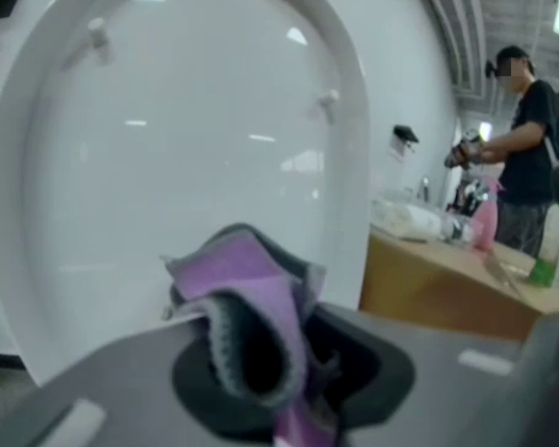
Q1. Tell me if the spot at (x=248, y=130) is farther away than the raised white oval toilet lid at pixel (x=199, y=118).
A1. Yes

